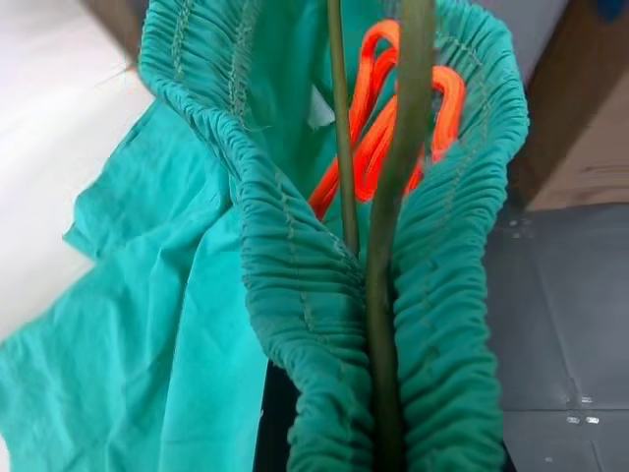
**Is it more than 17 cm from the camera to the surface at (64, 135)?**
yes

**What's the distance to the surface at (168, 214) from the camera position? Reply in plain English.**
Looks like 28.5 cm.

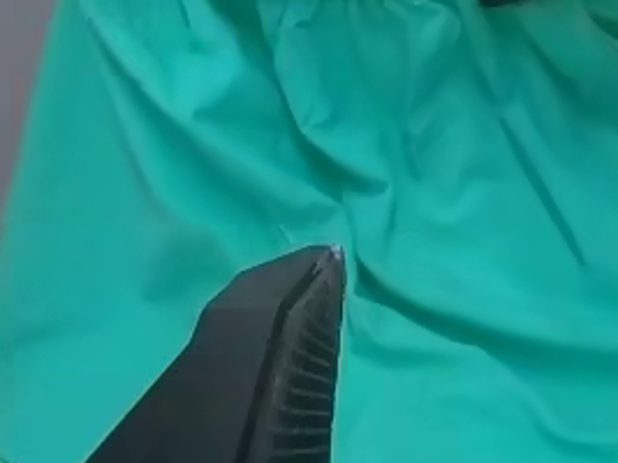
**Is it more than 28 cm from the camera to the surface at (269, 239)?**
yes

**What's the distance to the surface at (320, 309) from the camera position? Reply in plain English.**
Looks like 9.1 cm.

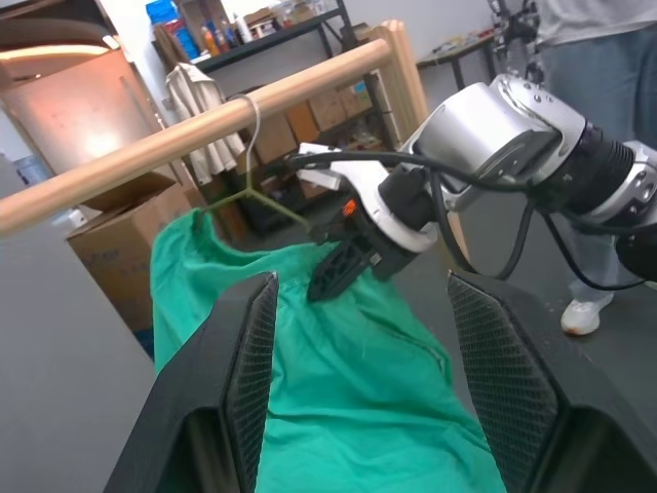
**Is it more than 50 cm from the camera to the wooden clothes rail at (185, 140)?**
no

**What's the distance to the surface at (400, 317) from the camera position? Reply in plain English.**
Looks like 33.7 cm.

